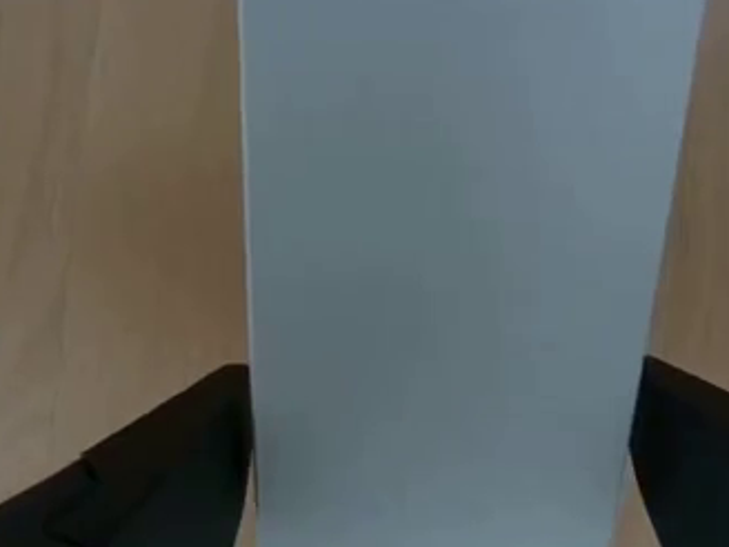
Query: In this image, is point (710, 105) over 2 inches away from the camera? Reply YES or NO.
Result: YES.
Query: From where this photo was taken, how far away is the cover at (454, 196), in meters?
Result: 0.082 meters.
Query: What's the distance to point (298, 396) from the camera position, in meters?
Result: 0.091 meters.
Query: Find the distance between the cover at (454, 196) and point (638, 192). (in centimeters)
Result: 2.2 centimeters.
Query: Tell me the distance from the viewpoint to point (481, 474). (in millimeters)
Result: 97 millimeters.
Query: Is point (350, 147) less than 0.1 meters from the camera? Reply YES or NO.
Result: YES.
